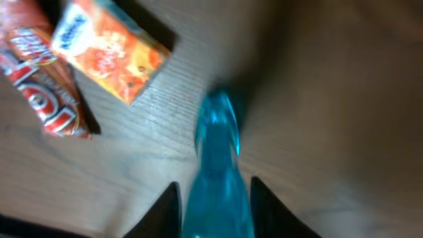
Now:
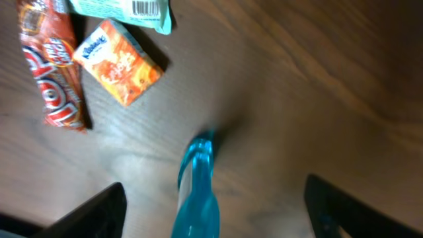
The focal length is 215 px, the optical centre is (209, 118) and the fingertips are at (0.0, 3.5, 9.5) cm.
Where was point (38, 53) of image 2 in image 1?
[9, 52]
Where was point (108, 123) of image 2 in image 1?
[117, 124]
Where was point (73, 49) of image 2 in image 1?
[49, 39]
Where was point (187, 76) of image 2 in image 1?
[202, 52]
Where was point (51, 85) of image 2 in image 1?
[36, 90]
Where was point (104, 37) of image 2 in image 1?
[82, 15]
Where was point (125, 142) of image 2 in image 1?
[140, 144]
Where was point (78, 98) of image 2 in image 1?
[74, 100]
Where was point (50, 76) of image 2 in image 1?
[33, 78]
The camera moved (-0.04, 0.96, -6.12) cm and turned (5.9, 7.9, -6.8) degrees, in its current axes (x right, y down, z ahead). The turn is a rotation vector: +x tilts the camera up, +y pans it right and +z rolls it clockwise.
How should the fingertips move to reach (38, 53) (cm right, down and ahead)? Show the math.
Same point in image 1: (9, 52)
Lens distortion: small
Corrected for the turn = (9, 52) rotated by (-5.9, -7.9, 6.8) degrees = (-36, 40)
Parallax in x = -36 - 38 = -74 px
Pixels from centre = -36 - 209 = -245 px
Depth = (focal length × move right - pixels from centre × move ahead) / parallax = (215 × (-0.04) - (-245) × (-6.12)) / (-74) = (-8.6 - 1499.4) / (-74) = -1508 / (-74) = 20.4 cm
Right of the camera ≈ -16.4 cm
Down from the camera ≈ -6.2 cm
From the fingertips = (right, down, depth) - fingertips = (-16.4, -6.2, 20.4) - (0.0, 3.5, 9.5) = (-16.4, -9.7, 10.9) cm
Between the fingers? no
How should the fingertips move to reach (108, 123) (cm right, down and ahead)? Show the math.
Same point in image 1: (117, 124)
Lens distortion: small
Corrected for the turn = (117, 124) rotated by (-5.9, -7.9, 6.8) degrees = (77, 134)
Parallax in x = 77 - 108 = -31 px
Pixels from centre = 77 - 209 = -132 px
Depth = (focal length × move right - pixels from centre × move ahead) / parallax = (215 × (-0.04) - (-132) × (-6.12)) / (-31) = (-8.6 - 807.84) / (-31) = -816.44 / (-31) = 26.3 cm
Right of the camera = (x - centre x) × depth / focal length = (108 - 209) × 26.3 / 215 = -12.4 cm
Down from the camera = (y - centre y) × depth / focal length = (123 - 118) × 26.3 / 215 = 0.6 cm
From the fingertips = (right, down, depth) - fingertips = (-12.4, 0.6, 26.3) - (0.0, 3.5, 9.5) = (-12.4, -2.9, 16.8) cm
Between the fingers? no
